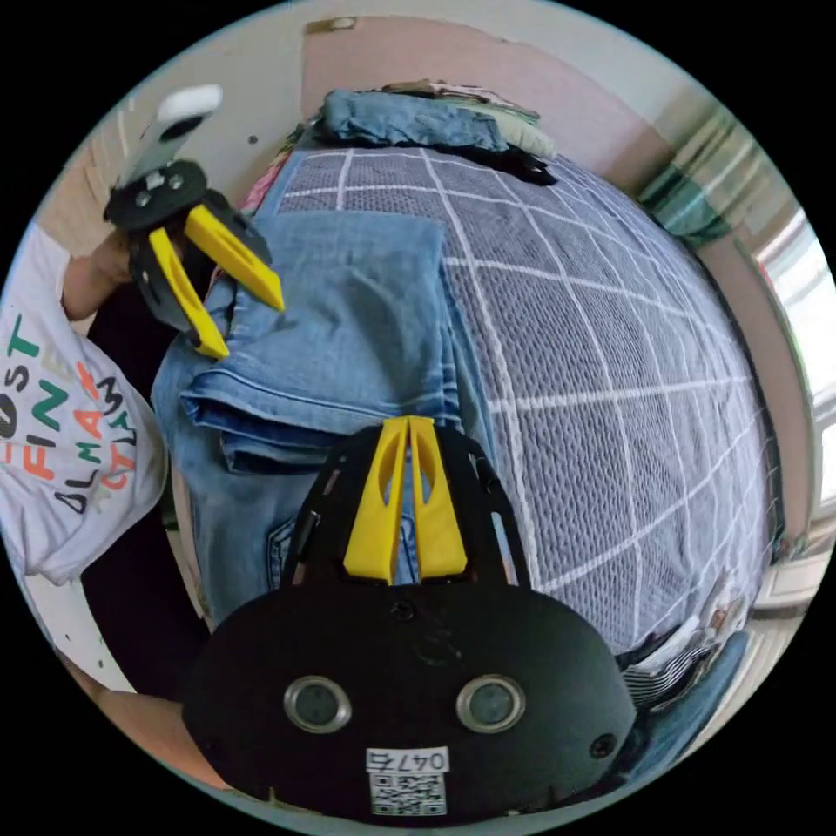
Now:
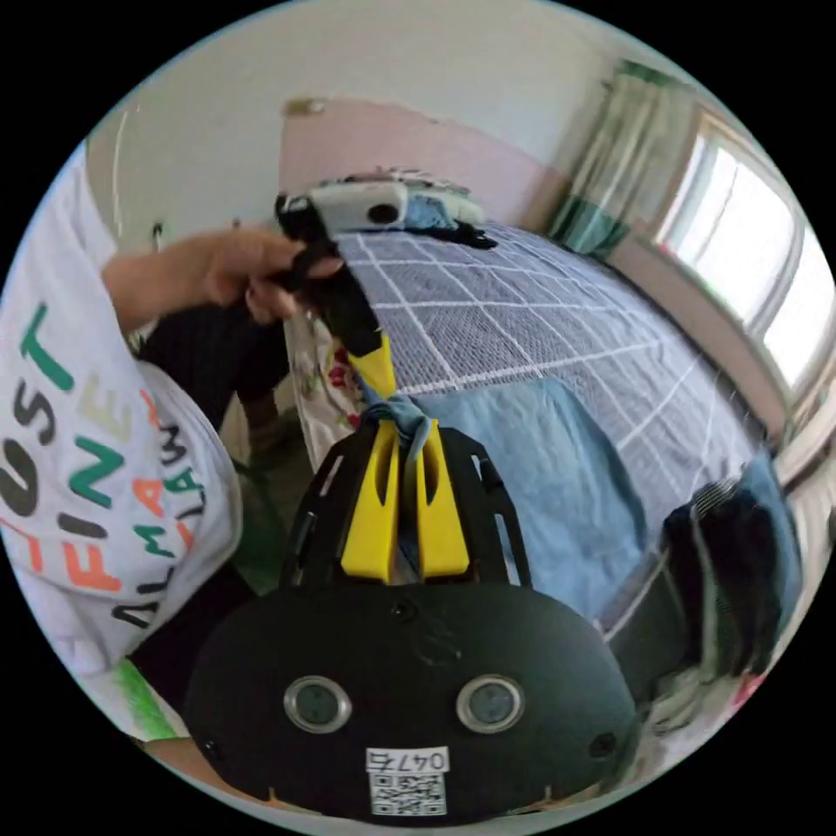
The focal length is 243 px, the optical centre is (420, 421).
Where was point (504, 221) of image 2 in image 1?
[583, 164]
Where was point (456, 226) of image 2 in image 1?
[507, 151]
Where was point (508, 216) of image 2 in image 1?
[588, 162]
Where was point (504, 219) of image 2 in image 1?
[583, 163]
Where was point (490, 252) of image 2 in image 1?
[544, 191]
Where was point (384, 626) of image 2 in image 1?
on the gripper
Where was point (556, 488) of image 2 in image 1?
hidden
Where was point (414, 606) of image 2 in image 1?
on the gripper
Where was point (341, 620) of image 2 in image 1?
on the gripper
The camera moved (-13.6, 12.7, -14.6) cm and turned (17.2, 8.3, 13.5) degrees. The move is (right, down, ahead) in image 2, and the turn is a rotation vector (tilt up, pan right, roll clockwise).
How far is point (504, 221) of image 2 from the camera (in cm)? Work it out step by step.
In image 1: (583, 164)
Lens distortion: too large to triangulate
Depth by eye ≈ 133.5 cm
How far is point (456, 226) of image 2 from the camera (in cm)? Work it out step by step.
In image 1: (507, 151)
Lens distortion: too large to triangulate
Depth by eye ≈ 74.5 cm
